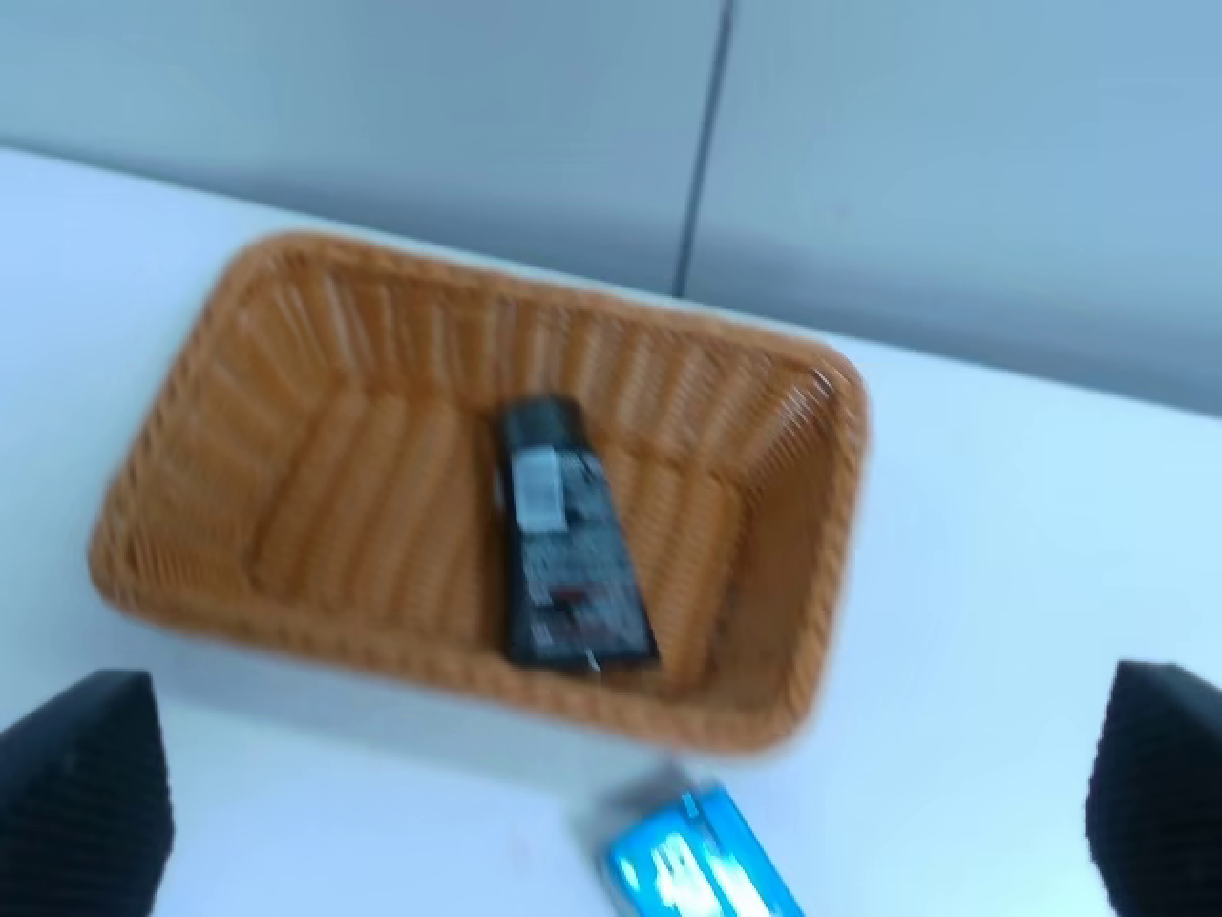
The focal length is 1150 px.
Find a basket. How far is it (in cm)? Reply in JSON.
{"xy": [212, 440], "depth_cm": 51.4}
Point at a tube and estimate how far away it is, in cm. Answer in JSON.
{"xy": [564, 537], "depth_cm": 50.3}
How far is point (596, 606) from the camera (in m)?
0.496
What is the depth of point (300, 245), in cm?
52.6
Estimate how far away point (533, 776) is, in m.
0.516
